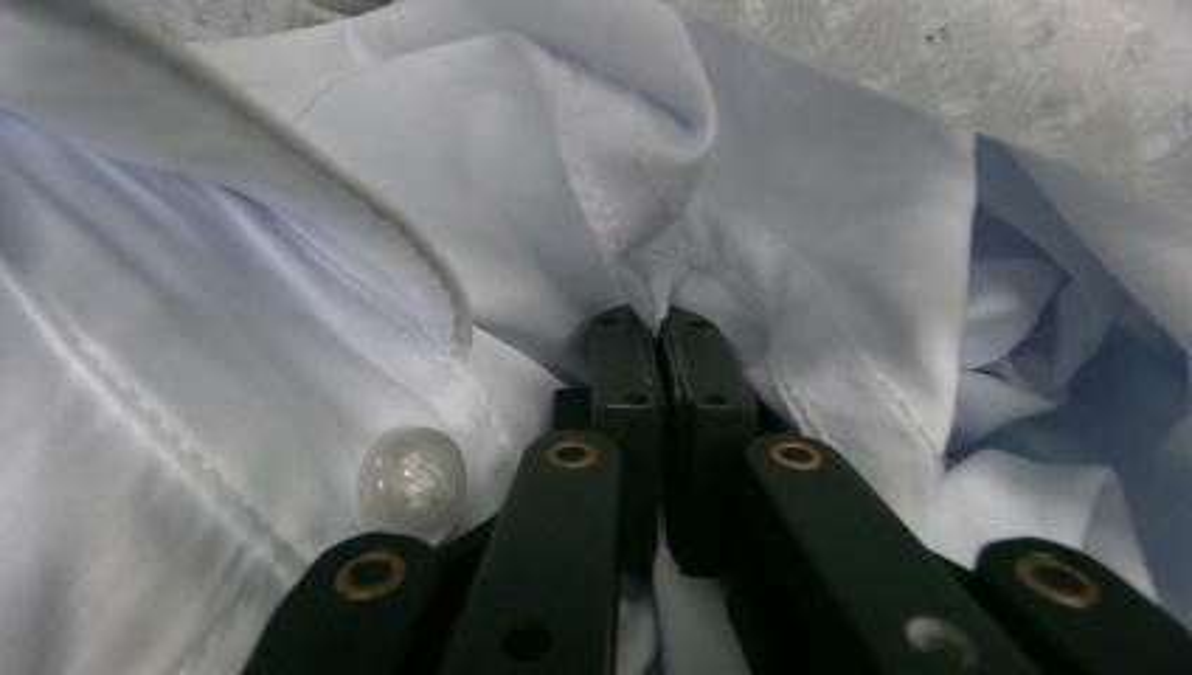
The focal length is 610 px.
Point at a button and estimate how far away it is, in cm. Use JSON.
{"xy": [411, 479], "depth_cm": 9.1}
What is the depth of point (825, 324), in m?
0.092
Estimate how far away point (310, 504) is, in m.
0.090
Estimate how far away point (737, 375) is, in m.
0.083
